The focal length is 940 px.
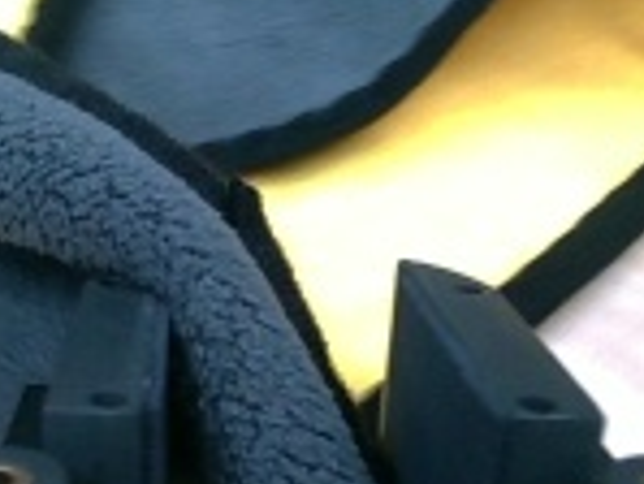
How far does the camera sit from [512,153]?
0.646 feet

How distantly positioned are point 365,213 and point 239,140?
0.097ft

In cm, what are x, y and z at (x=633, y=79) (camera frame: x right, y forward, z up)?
(6.5, 21.0, 3.4)

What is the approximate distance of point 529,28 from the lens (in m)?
0.212

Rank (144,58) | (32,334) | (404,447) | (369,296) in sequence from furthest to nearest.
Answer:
(144,58) → (369,296) → (32,334) → (404,447)

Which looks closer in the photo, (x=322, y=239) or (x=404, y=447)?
(x=404, y=447)

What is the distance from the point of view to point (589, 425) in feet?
0.247

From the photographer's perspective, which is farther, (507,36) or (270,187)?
(507,36)

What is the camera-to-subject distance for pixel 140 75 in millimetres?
204

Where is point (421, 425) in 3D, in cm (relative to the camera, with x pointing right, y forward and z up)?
(1.0, 9.3, -1.8)

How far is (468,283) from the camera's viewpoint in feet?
0.333

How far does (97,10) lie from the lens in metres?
0.218

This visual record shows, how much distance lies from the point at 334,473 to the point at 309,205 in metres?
0.092

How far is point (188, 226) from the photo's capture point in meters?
0.109

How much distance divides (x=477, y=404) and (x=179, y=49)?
0.149 m

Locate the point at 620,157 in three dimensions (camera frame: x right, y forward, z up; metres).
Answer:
(0.059, 0.198, 0.016)

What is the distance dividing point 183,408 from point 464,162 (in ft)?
0.357

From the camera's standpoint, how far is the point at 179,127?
194 millimetres

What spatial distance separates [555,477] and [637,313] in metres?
0.105

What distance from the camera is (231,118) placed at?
19.5 centimetres

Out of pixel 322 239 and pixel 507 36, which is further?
pixel 507 36

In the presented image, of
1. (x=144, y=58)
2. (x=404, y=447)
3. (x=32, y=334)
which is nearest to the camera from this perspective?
(x=404, y=447)

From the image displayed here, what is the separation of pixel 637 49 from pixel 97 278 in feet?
0.476
